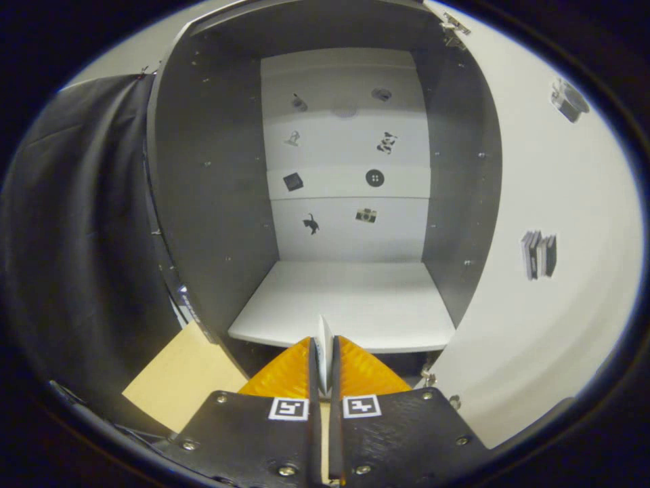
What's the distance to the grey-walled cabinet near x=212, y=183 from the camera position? Roughly 10.5 inches.
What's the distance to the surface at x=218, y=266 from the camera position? Roughly 11.1 inches.
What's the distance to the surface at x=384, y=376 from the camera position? Roughly 3.4 inches.
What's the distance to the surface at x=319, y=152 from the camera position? Roughly 16.4 inches.
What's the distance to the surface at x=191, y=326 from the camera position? Roughly 26.8 inches.
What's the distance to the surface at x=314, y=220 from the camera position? Roughly 18.9 inches.
